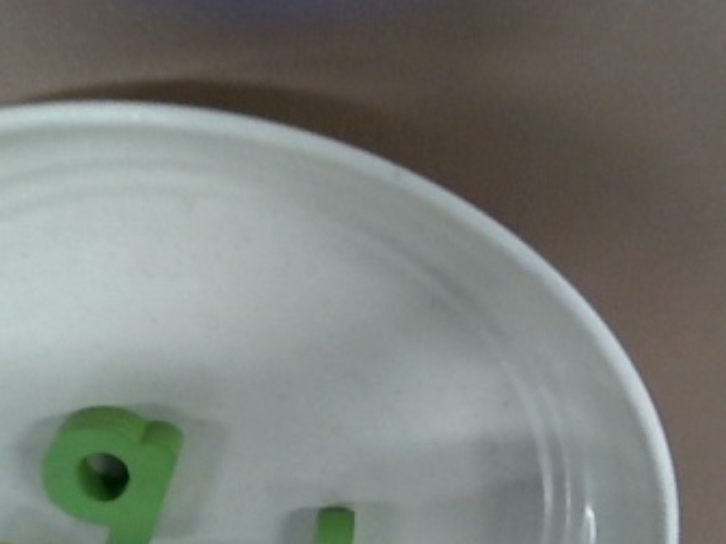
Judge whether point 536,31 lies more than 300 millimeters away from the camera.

no

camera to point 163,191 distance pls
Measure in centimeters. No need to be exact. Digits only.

15

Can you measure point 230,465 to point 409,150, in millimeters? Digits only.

75

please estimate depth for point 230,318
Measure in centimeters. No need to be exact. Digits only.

16

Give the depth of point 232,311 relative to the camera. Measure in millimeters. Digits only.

158

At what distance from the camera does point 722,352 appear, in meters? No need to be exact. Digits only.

0.17

